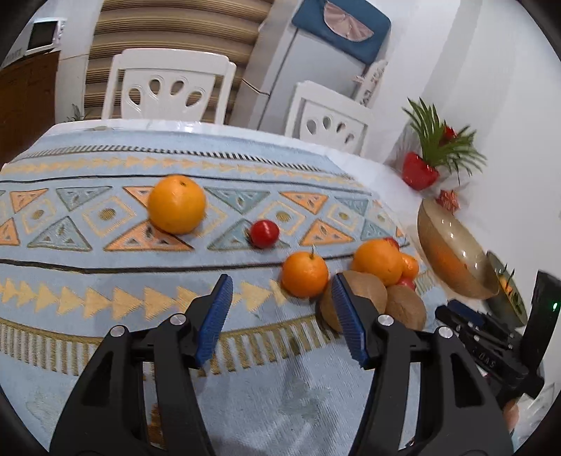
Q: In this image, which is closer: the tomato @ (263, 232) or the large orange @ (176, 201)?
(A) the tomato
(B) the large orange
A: (B)
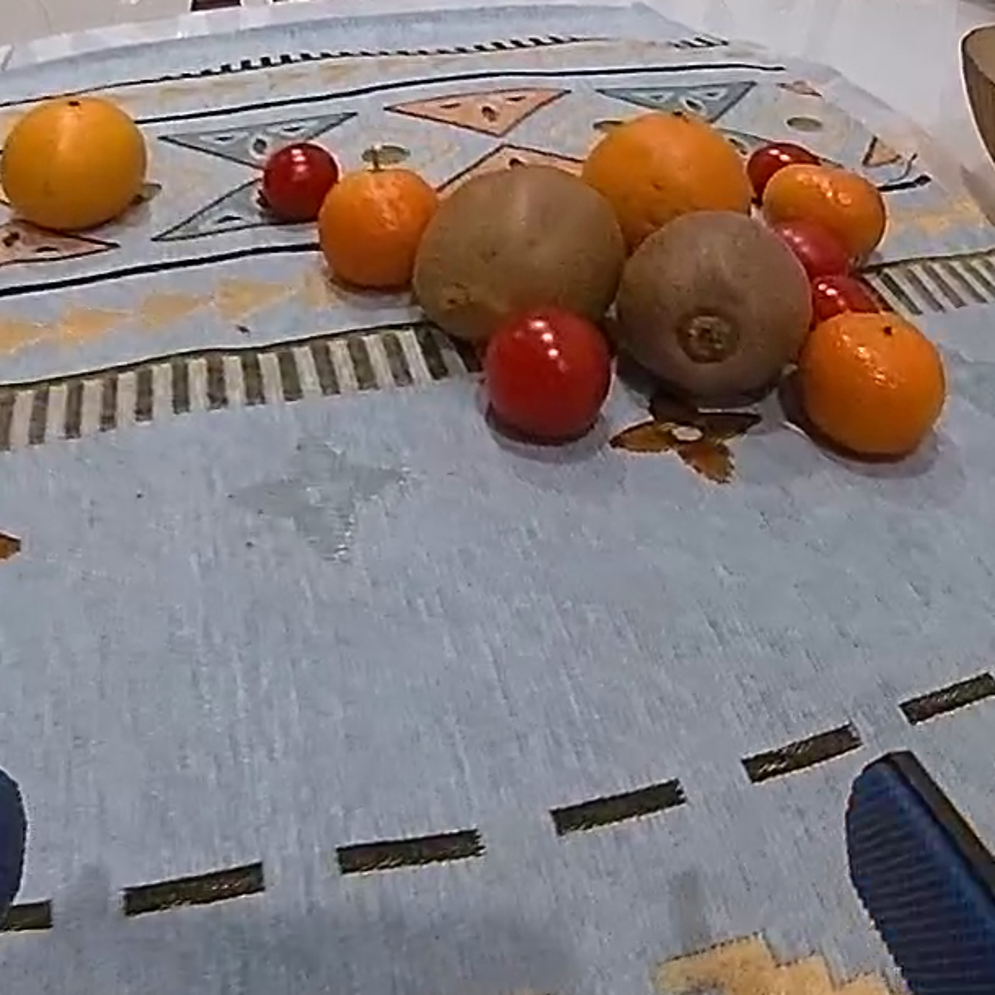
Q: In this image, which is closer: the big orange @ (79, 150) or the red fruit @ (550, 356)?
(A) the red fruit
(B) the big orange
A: (A)
